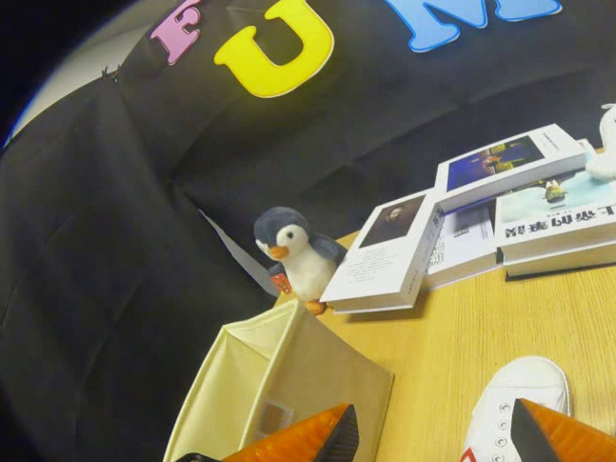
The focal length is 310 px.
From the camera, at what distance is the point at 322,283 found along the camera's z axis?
583mm

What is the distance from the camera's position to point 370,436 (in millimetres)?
277

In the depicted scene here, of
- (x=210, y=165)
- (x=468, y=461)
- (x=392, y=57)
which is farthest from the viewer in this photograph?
(x=210, y=165)

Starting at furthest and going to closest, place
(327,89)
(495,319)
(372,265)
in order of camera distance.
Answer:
1. (327,89)
2. (372,265)
3. (495,319)

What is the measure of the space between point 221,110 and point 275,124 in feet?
0.68

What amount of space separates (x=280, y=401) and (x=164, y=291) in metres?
0.89

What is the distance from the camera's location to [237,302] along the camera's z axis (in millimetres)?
1124

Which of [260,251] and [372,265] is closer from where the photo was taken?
[372,265]

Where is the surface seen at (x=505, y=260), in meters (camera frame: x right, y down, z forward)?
(0.228, 0.034, 0.312)

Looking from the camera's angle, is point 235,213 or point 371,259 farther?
point 235,213

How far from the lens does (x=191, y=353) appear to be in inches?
37.66

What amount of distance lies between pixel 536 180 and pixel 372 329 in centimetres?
35.5

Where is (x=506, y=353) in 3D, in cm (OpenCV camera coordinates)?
(20.0, 14.7, 25.3)

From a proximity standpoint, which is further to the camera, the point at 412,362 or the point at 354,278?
the point at 354,278

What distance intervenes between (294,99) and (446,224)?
0.54 meters

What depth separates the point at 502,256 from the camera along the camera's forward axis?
33.0 centimetres

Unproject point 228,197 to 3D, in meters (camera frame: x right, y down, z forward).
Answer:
(-0.286, -0.138, 1.071)

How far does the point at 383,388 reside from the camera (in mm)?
326

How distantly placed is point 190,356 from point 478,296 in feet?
3.14

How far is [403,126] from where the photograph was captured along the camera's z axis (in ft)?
2.24

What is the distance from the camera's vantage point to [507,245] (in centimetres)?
29.2

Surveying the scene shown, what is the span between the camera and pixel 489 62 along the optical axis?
0.49 metres

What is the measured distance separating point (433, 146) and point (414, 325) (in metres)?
0.50
